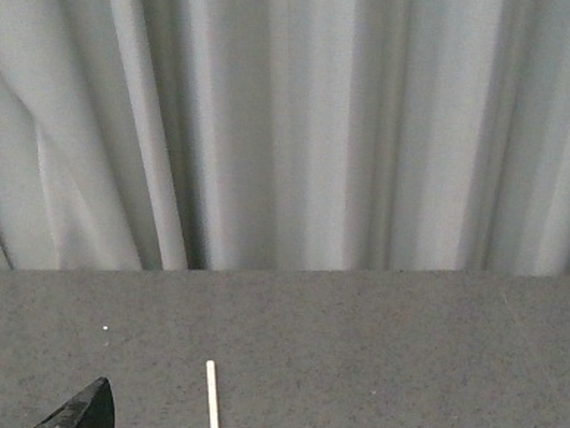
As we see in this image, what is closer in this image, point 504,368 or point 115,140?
point 504,368

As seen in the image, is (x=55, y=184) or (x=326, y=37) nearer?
(x=326, y=37)

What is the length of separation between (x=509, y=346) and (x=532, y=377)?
45 mm

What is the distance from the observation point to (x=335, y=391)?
499 mm

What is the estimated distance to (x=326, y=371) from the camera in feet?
1.716

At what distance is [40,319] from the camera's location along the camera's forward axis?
1.968 ft

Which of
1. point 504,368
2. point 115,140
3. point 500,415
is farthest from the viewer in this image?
point 115,140

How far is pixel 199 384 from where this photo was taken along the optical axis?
1.670 feet

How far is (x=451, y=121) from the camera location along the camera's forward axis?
24.53 inches

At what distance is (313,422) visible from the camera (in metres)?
0.465

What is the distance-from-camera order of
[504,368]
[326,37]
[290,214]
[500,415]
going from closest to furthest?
[500,415]
[504,368]
[326,37]
[290,214]

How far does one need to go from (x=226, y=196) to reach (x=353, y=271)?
0.564 feet

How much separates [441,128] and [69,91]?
381mm

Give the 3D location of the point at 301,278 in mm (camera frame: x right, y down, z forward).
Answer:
(20, 75, 671)

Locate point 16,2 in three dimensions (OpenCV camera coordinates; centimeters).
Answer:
(-23.4, -18.4, 52.9)

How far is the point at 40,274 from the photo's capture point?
26.82 inches

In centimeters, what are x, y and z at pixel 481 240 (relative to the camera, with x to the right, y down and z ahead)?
(24.0, 3.3, 71.2)

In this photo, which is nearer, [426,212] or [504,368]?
[504,368]

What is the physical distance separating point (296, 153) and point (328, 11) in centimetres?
16.1

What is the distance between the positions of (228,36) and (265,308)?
0.276 m

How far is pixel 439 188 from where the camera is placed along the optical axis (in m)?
0.662

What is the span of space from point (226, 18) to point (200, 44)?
3.5cm

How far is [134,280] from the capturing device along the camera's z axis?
2.190 feet
